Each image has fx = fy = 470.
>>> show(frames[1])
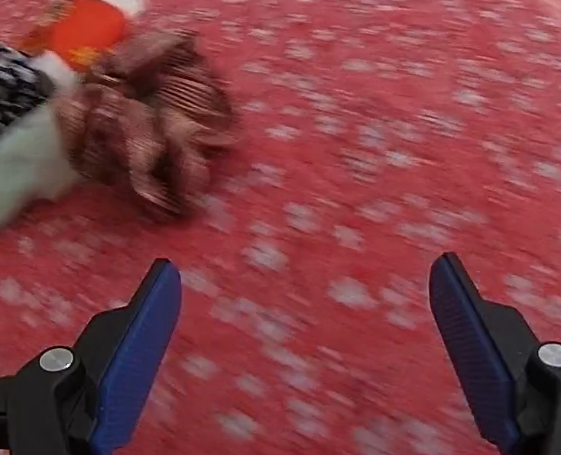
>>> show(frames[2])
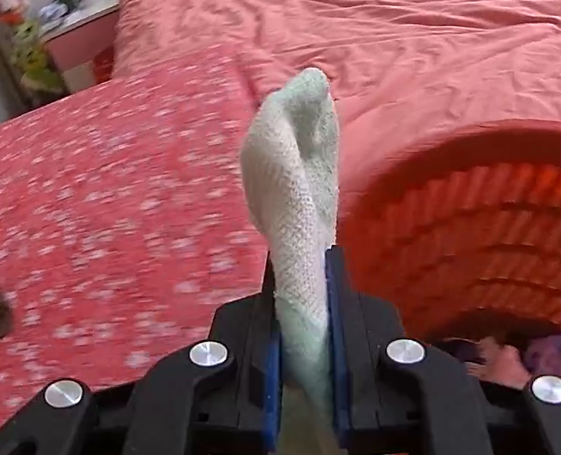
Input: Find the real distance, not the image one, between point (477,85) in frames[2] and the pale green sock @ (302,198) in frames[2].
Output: Around 29.0 in
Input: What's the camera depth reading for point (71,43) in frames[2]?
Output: Around 72.6 in
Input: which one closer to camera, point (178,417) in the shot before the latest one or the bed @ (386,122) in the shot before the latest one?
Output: Point (178,417) in the shot before the latest one
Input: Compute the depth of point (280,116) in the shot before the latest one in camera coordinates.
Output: Around 8.8 in
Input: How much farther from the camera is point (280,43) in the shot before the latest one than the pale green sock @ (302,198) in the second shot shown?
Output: 6.3 in
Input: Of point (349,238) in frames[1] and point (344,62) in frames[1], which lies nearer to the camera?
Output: Point (349,238) in frames[1]
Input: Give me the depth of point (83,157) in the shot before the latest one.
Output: Around 7.4 in
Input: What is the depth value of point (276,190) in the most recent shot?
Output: Around 4.1 in
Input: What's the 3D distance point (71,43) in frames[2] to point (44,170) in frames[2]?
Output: Around 69.1 in
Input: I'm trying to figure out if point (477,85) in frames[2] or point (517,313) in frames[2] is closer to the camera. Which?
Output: Point (517,313) in frames[2]
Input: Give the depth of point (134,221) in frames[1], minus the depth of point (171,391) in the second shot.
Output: 5.0 in
